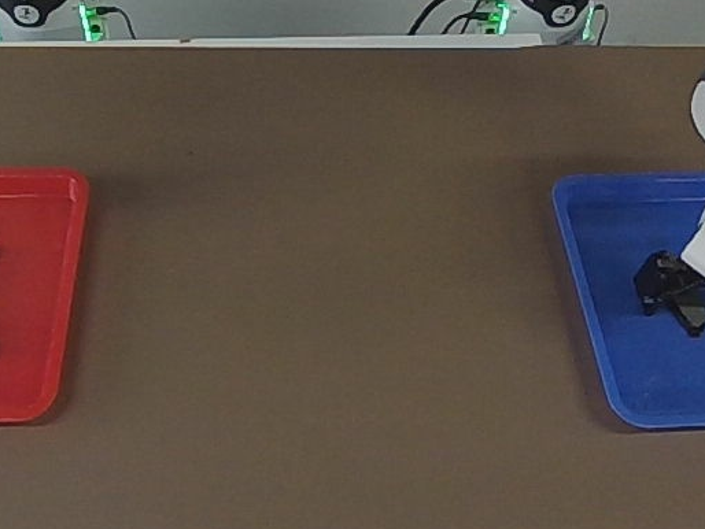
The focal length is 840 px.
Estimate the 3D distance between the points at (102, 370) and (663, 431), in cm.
61.6
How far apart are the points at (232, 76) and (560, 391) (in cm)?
61.6
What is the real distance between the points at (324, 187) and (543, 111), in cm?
33.6
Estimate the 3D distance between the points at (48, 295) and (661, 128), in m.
0.842
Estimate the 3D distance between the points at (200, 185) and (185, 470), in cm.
37.4
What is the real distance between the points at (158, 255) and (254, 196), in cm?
14.7
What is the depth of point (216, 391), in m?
0.930
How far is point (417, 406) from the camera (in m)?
0.925
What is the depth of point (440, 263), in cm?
103.3
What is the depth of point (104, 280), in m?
1.009
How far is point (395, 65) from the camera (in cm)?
122.8
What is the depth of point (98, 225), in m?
1.052
